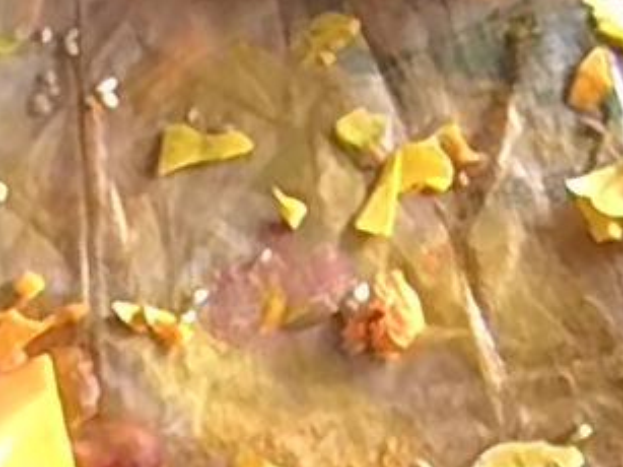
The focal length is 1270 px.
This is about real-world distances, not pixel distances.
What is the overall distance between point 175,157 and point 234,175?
0.114ft

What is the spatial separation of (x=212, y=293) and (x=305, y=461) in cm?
10.6

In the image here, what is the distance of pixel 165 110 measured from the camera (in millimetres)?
724

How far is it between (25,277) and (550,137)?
0.932 feet

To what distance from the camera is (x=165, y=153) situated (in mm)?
705

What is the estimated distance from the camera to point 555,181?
2.194 feet

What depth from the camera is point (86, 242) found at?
67.8 centimetres

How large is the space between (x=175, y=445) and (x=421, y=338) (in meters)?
0.125

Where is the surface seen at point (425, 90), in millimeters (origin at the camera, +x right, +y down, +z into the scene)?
(65, -81, 717)

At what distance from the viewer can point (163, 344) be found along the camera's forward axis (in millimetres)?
630

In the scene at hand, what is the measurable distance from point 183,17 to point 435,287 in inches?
9.44

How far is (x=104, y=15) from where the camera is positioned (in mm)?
772

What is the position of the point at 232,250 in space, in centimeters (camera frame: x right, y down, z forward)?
(-3.9, 0.8, 66.2)

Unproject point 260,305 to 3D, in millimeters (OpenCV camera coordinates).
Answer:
(-24, 35, 641)

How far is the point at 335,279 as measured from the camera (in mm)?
648

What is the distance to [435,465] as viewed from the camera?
1.914ft

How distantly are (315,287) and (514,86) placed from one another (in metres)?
0.170

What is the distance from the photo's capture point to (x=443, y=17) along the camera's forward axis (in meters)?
0.746
